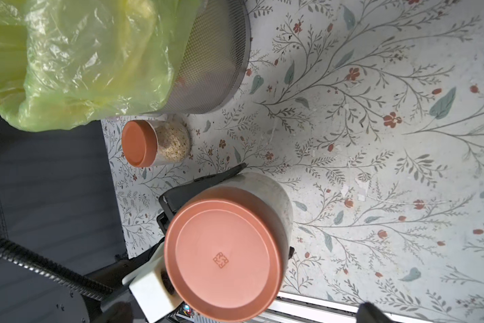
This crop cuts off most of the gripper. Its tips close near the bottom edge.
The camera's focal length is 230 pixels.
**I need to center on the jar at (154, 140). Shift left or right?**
Left.

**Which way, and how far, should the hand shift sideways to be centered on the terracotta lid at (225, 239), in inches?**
0.5 in to the left.

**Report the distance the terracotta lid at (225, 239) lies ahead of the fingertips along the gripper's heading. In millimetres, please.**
Approx. 51 mm.

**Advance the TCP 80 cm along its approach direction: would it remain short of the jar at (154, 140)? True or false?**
False.

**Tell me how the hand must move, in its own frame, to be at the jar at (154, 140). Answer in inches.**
6.7 in to the left, 1.2 in down and 13.6 in forward.

